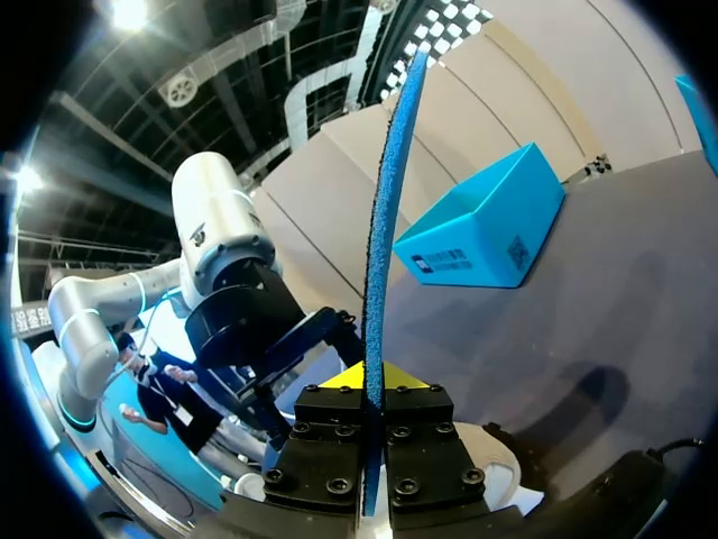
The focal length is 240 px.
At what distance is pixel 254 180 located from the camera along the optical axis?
5584 mm

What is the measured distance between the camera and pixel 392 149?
72 mm

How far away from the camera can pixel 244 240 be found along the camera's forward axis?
18.7 cm

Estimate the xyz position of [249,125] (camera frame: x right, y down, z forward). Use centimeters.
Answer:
(-292.3, -350.9, 409.9)

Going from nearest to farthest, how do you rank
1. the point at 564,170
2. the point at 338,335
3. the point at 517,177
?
the point at 338,335
the point at 517,177
the point at 564,170

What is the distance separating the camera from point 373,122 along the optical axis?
1.802 meters

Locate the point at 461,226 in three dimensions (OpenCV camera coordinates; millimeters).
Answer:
(131, -76, 337)

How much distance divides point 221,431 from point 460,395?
1.421 meters

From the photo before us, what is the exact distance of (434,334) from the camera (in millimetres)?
415

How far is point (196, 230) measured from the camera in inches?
6.86

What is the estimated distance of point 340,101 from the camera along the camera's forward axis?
5105mm

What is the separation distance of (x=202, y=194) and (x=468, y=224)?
344mm

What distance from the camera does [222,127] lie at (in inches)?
140.03

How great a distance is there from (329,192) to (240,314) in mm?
1763

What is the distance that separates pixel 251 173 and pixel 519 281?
669.8cm

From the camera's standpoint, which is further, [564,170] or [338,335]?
[564,170]

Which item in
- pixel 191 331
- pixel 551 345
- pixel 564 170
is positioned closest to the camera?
pixel 191 331

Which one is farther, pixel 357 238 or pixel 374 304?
pixel 357 238

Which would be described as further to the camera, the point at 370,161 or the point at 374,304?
the point at 370,161

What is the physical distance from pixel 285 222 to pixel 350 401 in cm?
189.4

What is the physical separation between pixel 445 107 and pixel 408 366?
232.9 centimetres

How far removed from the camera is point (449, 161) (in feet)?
6.612

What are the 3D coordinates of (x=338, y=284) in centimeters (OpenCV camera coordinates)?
(-29.4, 6.8, 186.3)
